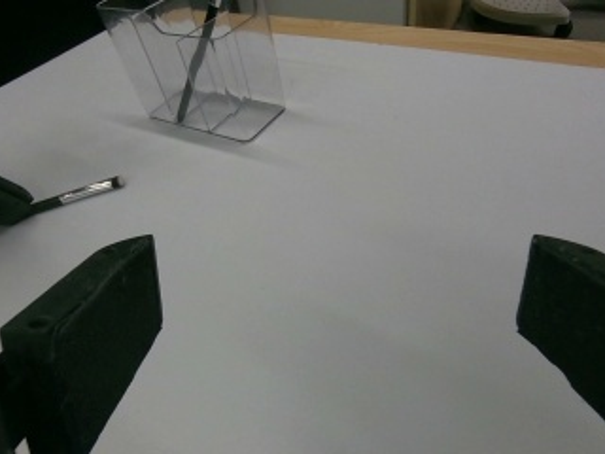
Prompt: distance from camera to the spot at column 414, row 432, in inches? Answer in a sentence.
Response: It's about 6.7 inches away.

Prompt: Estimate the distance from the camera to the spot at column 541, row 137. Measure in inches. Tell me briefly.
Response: Roughly 11.3 inches.

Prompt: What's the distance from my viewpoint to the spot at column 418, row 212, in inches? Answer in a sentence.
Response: The depth is 10.0 inches.

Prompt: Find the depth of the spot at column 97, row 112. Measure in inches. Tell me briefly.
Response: Roughly 16.2 inches.

